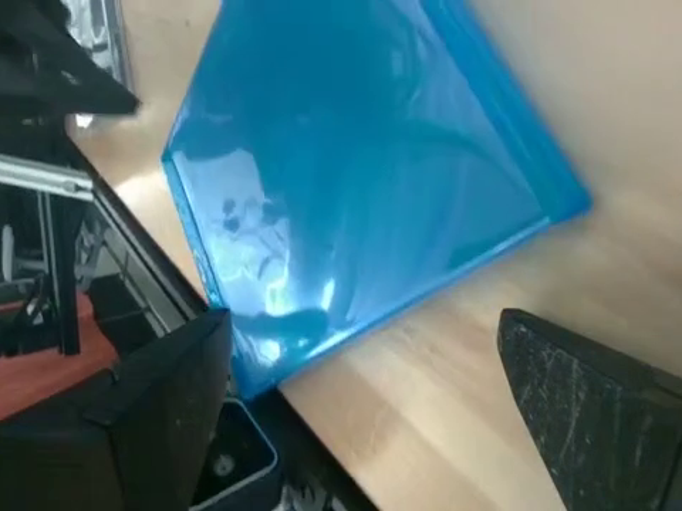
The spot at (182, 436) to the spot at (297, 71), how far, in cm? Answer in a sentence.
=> Taking depth into account, the spot at (182, 436) and the spot at (297, 71) are 12.4 cm apart.
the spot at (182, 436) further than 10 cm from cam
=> no
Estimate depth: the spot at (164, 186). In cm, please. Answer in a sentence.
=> Measured from the camera, the spot at (164, 186) is 28.6 cm away.
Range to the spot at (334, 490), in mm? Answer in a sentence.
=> Seen from the camera, the spot at (334, 490) lies at a depth of 183 mm.
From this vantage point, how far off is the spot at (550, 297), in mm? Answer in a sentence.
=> Relative to the camera, the spot at (550, 297) sits at a depth of 109 mm.
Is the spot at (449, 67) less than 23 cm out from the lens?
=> yes
